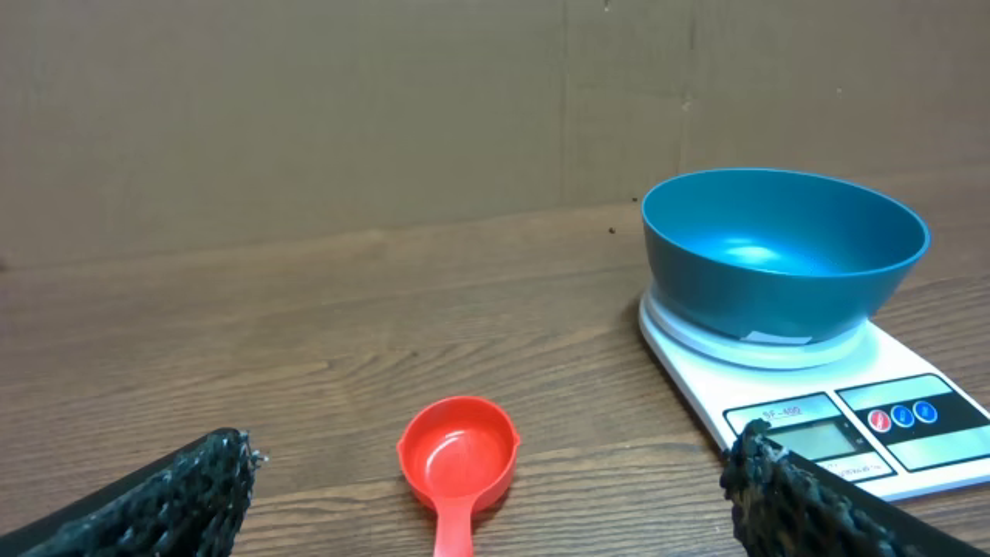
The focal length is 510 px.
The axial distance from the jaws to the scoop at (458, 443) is 153 millimetres.
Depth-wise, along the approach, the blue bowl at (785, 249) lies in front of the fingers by 293 millimetres.
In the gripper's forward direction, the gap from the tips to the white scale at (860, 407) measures 156 millimetres.
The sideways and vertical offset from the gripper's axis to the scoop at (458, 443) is 22 millimetres left and 145 millimetres down.
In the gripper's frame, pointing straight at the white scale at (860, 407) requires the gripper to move down.
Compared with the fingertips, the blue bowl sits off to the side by 226 millimetres right.
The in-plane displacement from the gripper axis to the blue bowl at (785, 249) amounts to 226 millimetres right and 79 millimetres down.
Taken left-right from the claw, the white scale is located 211 millimetres right.
